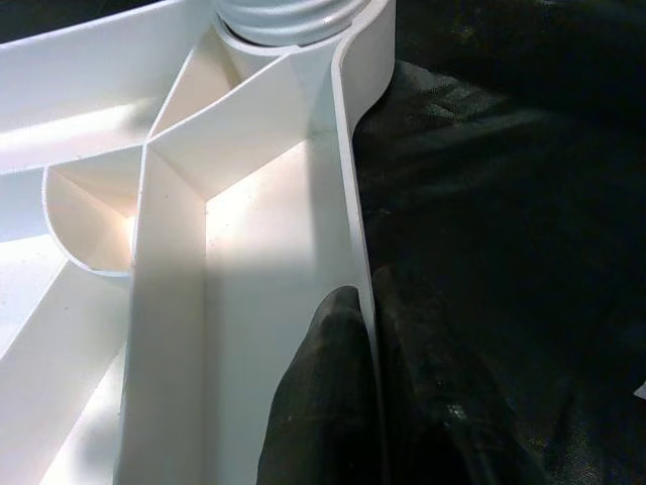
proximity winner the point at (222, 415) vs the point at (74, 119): The point at (222, 415).
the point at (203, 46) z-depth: 15 centimeters.
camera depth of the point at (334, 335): 7 centimeters.
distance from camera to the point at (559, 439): 10 centimeters.
